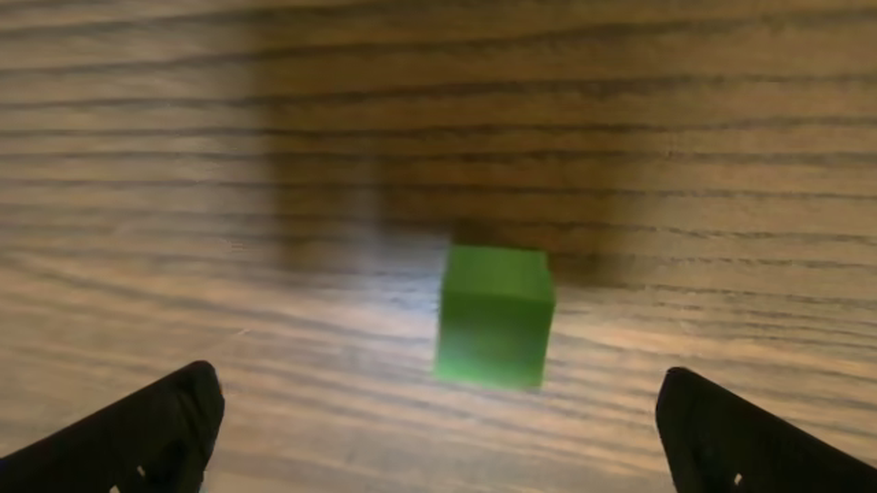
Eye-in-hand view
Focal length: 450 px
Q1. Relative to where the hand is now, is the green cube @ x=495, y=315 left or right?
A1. right

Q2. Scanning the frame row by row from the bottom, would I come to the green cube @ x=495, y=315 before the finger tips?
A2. no

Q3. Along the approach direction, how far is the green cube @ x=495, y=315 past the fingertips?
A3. 0.5 in

